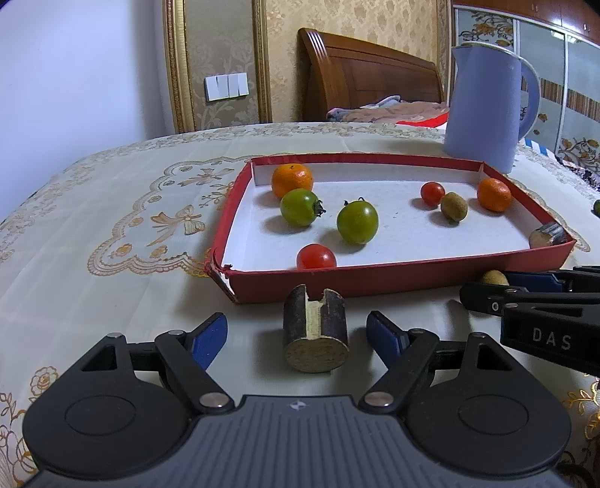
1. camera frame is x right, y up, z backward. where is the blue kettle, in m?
0.323, 0.211, -0.373
